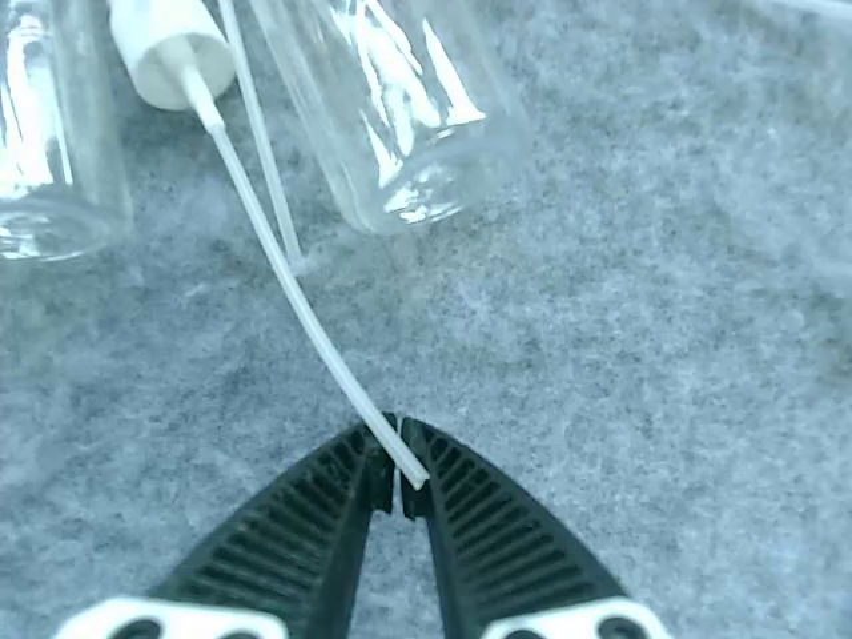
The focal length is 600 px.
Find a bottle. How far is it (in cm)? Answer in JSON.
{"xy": [413, 119], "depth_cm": 11.9}
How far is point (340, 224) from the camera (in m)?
0.143
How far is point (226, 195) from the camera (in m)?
0.146
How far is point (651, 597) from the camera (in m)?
0.128
